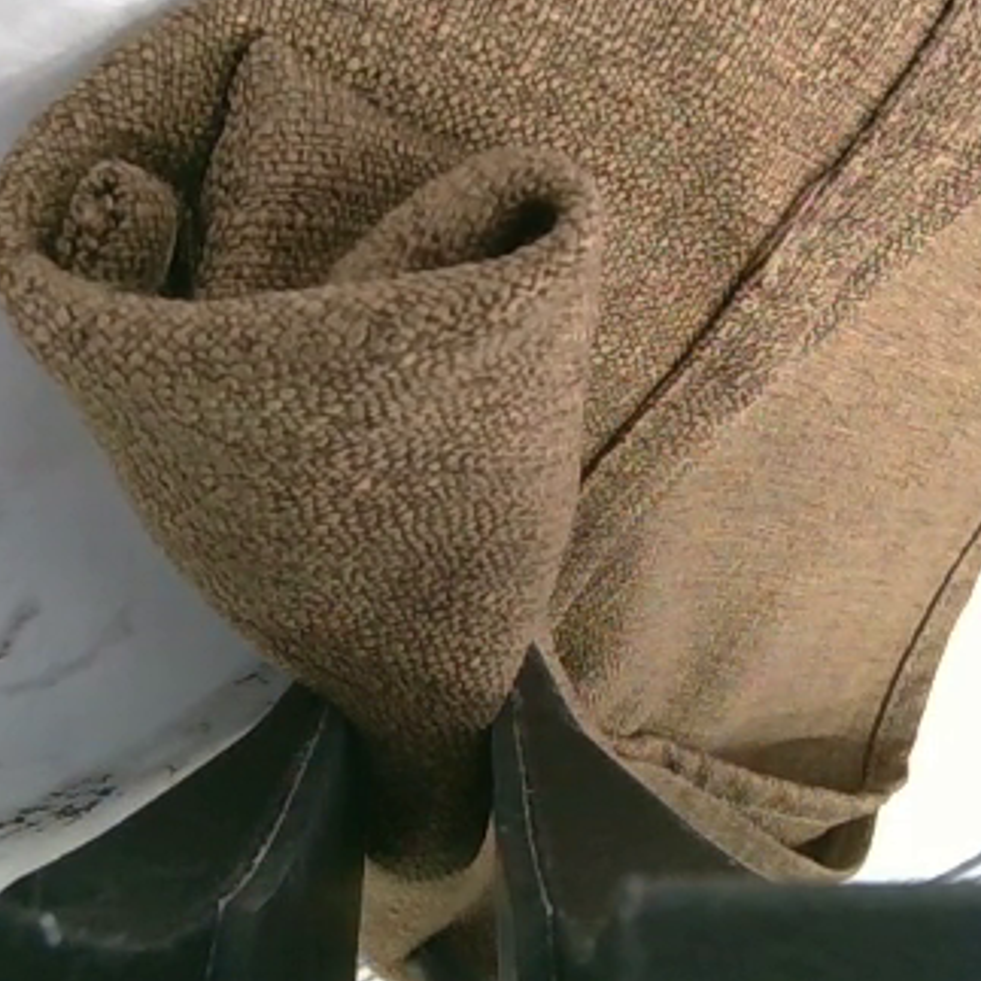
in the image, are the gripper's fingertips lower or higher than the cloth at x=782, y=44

lower

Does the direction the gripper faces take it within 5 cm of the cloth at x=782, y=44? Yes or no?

no

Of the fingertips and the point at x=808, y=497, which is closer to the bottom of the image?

the fingertips

